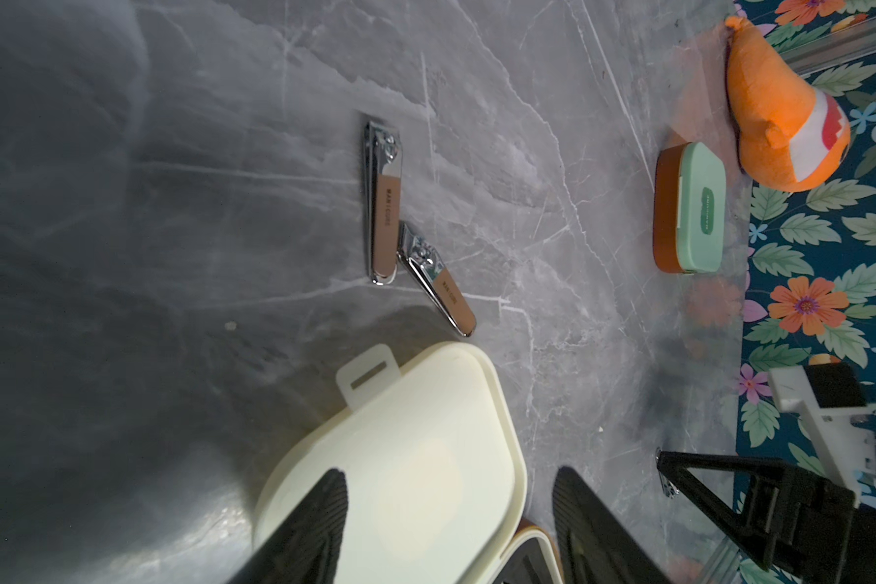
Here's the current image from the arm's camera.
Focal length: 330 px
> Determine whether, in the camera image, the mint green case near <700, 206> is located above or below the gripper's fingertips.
above
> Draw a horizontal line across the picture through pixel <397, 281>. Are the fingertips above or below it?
below
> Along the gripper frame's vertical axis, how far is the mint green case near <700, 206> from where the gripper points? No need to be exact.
21 millimetres up
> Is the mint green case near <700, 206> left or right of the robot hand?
right
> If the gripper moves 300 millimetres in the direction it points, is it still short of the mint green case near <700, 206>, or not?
nope
